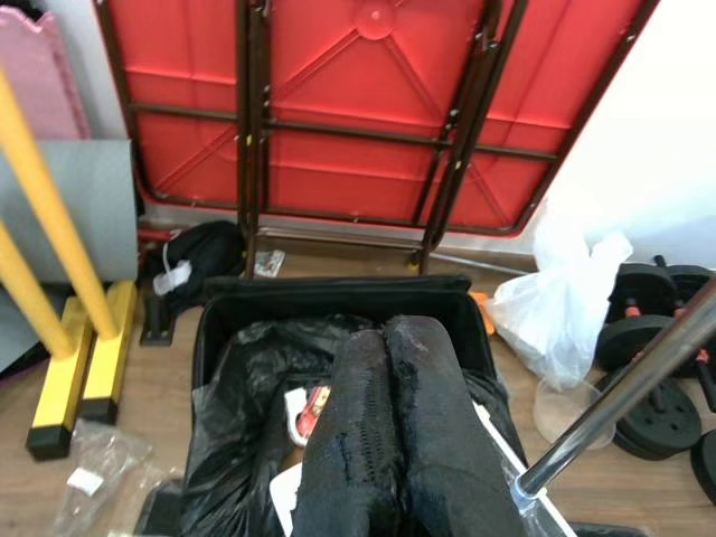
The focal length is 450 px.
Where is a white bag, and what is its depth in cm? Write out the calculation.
Position in the image: (548, 312)
Edge pixels: (527, 366), (576, 228)
Apparent size = √((576 - 527)² + (366 - 228)²) = 146 px
Real size ≈ 33.2 cm
Depth = focal length · real size / apparent size = 450 · 33.2 / 146 = 102.3 cm
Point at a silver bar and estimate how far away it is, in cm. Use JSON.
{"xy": [685, 336], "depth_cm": 25.0}
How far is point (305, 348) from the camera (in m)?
0.76
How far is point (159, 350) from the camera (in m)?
0.95
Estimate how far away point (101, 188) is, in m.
0.75
